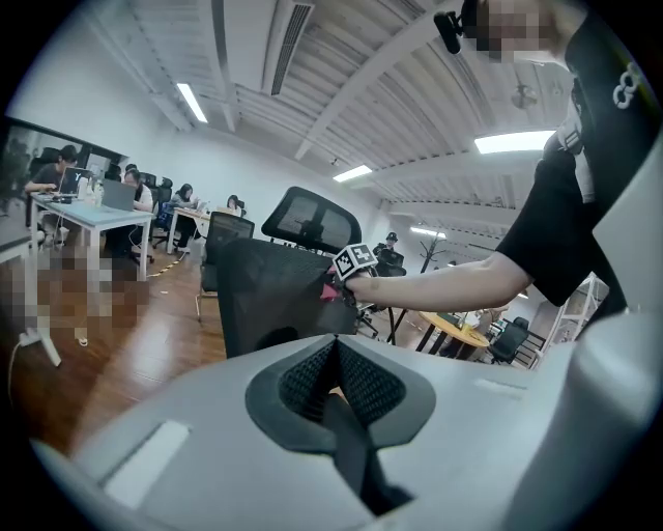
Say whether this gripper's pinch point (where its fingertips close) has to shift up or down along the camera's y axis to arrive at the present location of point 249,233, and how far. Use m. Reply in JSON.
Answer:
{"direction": "up", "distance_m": 0.354}

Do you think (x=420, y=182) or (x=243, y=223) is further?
(x=420, y=182)

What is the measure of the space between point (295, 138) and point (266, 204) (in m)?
1.672

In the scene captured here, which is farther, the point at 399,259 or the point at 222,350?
the point at 399,259

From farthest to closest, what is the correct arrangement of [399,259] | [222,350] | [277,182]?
[277,182]
[399,259]
[222,350]

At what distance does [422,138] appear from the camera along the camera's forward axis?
171.1cm

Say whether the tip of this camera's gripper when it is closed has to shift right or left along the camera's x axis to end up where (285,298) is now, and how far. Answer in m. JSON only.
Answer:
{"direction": "left", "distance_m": 0.140}

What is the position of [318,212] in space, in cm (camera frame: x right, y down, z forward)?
(-4.8, -15.5, 47.3)

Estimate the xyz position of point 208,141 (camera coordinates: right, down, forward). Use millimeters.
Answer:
(-2781, -2678, 2392)

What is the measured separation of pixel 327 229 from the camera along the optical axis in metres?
0.507

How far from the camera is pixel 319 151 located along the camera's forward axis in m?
3.244

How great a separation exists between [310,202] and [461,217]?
380.1 cm

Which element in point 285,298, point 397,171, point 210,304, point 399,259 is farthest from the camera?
point 397,171

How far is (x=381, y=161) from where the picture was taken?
2.786 m

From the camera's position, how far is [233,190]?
9.841ft

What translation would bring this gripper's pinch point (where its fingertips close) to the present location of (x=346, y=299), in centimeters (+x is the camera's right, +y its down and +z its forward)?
(2.6, 4.6, 30.0)

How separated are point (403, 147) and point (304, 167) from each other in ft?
7.908

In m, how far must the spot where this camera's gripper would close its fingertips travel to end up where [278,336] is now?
0.354

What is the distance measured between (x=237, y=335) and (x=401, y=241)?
506.2cm

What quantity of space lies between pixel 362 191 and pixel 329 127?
2341 mm

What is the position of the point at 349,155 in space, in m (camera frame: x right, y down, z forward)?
(0.340, -2.316, 2.998)

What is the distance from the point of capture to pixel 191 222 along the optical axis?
203.0 centimetres

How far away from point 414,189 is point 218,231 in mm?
3901

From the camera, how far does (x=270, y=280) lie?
389 mm

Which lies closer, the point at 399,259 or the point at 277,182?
the point at 399,259

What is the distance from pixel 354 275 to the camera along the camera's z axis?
14.86 inches

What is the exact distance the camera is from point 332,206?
0.495 metres
